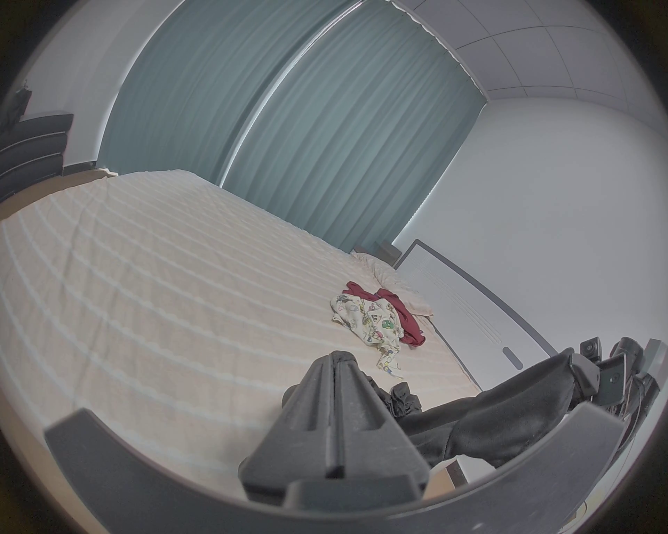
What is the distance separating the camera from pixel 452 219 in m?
1.38

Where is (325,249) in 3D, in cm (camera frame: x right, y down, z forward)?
(-5.7, -12.3, 126.0)

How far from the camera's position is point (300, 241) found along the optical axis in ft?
3.63

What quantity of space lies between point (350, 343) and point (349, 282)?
1.392 ft

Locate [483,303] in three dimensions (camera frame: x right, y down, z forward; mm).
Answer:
(928, 228, 907)

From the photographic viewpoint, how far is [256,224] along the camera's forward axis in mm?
924

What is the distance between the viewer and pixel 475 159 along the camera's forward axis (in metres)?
1.31

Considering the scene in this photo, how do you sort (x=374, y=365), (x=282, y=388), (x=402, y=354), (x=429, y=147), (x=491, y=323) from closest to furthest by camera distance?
(x=282, y=388) → (x=374, y=365) → (x=402, y=354) → (x=491, y=323) → (x=429, y=147)

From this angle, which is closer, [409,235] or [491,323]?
[491,323]

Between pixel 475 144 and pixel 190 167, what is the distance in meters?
2.74

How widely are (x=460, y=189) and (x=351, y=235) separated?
116.9 cm

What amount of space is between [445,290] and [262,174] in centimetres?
172.3

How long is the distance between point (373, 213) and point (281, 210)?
0.91 metres

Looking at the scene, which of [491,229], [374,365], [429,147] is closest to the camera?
[374,365]

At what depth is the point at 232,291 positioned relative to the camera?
1.472 ft

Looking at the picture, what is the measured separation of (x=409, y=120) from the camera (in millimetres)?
1341

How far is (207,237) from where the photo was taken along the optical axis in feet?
1.86

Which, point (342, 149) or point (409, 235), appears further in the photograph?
point (409, 235)

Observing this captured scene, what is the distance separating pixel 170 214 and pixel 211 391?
2.127ft

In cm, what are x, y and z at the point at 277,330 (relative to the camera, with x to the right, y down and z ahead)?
(-14.3, 16.2, 43.5)

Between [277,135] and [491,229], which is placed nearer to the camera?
[491,229]

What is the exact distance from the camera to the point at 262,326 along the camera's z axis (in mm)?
417

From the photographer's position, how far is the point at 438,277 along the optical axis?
50.14 inches
